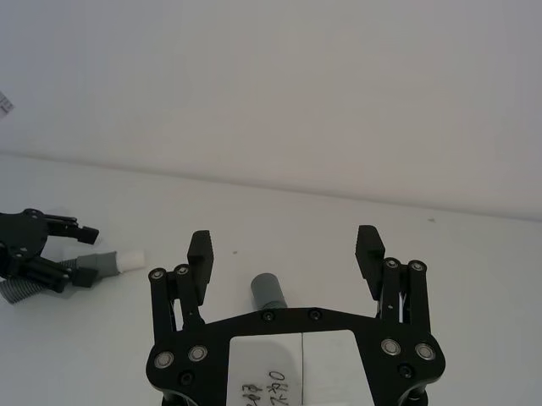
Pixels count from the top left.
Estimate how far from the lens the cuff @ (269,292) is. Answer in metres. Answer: 0.290 m.
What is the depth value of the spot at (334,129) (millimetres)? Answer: 430 mm.
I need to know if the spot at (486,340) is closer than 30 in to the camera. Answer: Yes.
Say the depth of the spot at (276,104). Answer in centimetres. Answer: 42.5 cm.
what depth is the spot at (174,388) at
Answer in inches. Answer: 3.8 in.
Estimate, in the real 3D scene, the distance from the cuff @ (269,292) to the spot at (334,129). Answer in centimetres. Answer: 23.7 cm.
